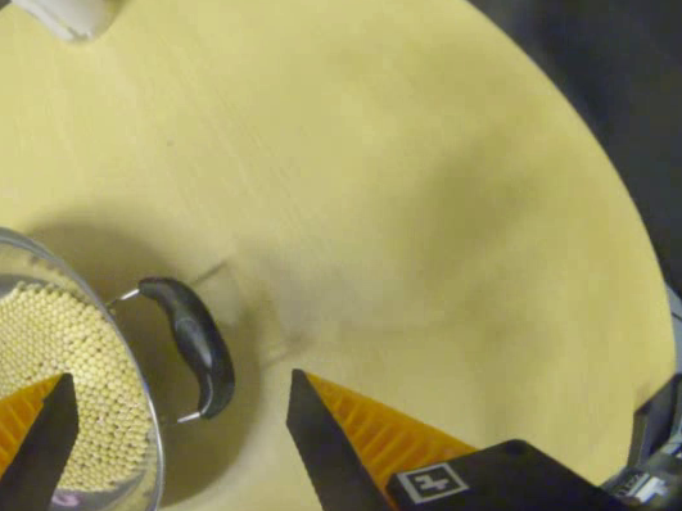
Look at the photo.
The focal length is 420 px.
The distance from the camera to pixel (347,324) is 243 mm.
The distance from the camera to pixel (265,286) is 247 mm.
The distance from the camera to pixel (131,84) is 275 mm.
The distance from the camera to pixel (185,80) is 273 mm.
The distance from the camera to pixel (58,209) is 259 mm.
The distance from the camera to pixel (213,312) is 245 mm.
